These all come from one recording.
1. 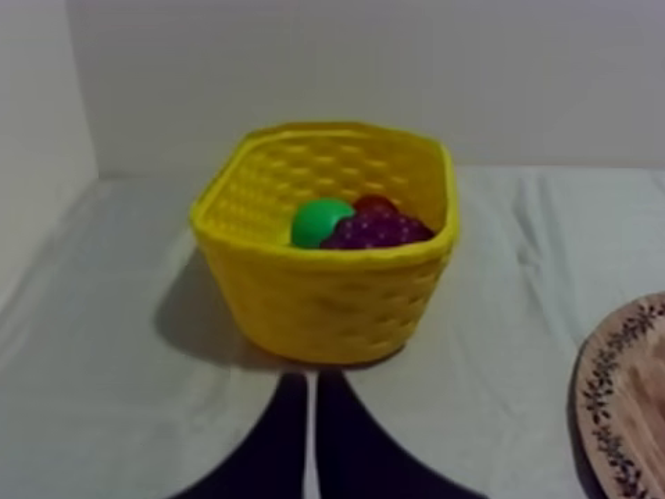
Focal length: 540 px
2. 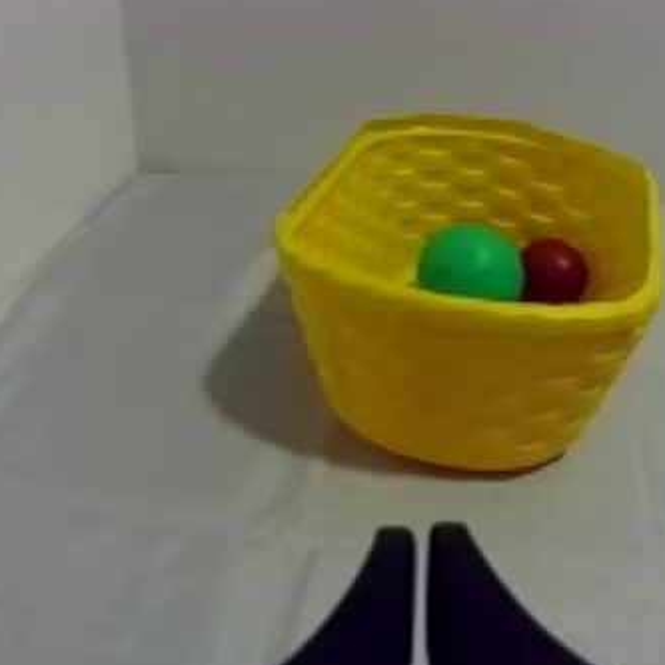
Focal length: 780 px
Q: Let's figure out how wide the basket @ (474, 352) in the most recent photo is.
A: I'd say 6.8 inches.
